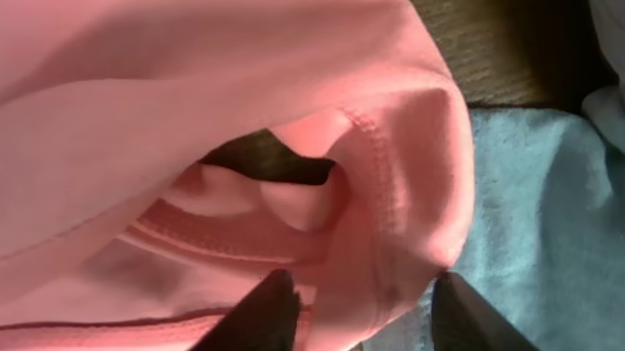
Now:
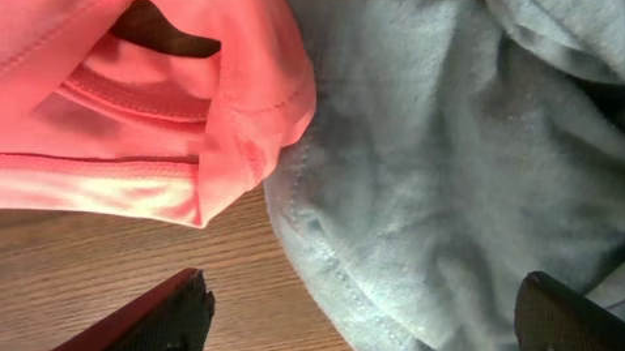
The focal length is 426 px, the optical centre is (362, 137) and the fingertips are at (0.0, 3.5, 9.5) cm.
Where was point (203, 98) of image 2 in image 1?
[307, 231]
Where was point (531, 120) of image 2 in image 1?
out of view
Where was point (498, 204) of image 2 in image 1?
[624, 319]
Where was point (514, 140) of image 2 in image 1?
out of view
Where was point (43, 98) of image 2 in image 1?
[99, 249]
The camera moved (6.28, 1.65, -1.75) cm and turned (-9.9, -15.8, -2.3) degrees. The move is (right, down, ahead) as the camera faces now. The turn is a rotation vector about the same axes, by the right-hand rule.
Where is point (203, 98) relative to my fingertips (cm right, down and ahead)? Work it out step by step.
Same point in image 1: (307, 231)
Lens distortion: small
Without the rotation = (307, 231) rotated by (9.9, 15.8, 2.3) degrees = (423, 156)
Shift in x = 423 - 203 = 220 px
Pixels from centre = 423 - 362 = 61 px
Depth = (focal length * move right - pixels from centre * move ahead) / shift = (426 * 6.28 - 61 * (-1.75)) / 220 = (2675.28 - (-106.75)) / 220 = 2782.03 / 220 = 12.6 cm
Right of the camera = (x - centre x) * depth / focal length = (203 - 362) * 12.6 / 426 = -4.7 cm
Down from the camera = (y - centre y) * depth / focal length = (98 - 137) * 12.6 / 426 = -1.2 cm
Offset = (right, down, depth) - fingertips = (-4.7, -1.2, 12.6) - (0.0, 3.5, 9.5) = (-4.7, -4.7, 3.1) cm
If I closed now, would that point be between the fingertips? no
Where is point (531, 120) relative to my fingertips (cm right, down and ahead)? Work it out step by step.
Same point in image 1: out of view, so can't triangulate
Depth by eye: about 10.5 cm
Right of the camera = (x - centre x) * depth / focal length = (531 - 362) * 10.5 / 426 = 4.2 cm
Down from the camera = (y - centre y) * depth / focal length = (120 - 137) * 10.5 / 426 = -0.4 cm
Offset = (right, down, depth) - fingertips = (4.2, -0.4, 10.5) - (0.0, 3.5, 9.5) = (4.2, -3.9, 1.0) cm
If I closed now, would that point be between the fingertips? no
